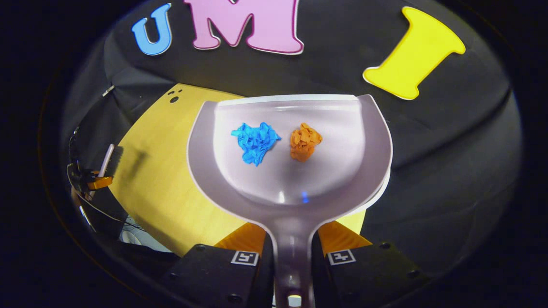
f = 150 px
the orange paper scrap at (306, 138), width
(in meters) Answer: 0.028 meters
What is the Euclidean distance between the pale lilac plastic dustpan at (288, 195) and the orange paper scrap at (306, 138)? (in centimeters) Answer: 6.3 centimeters
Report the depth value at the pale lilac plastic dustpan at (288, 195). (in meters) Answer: 0.133 meters
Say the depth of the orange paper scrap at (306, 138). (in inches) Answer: 5.9 inches
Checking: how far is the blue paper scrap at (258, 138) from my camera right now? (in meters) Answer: 0.153 meters
